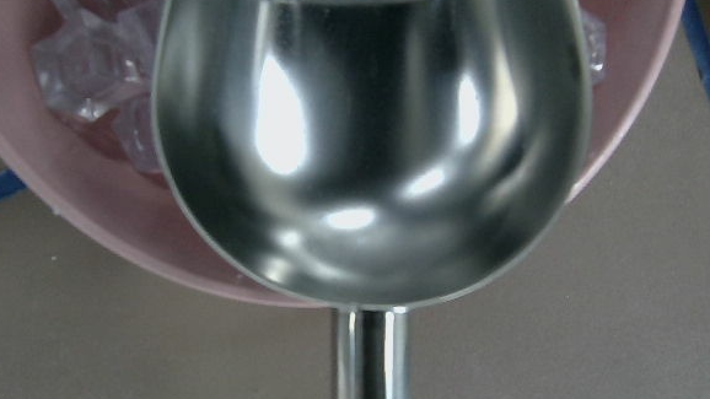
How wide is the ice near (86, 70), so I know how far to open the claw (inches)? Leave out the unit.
1.2

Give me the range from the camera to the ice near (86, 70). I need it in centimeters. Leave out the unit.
17.1

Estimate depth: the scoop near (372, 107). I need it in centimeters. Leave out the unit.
12.9

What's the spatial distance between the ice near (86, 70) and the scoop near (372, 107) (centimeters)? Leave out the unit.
9.4

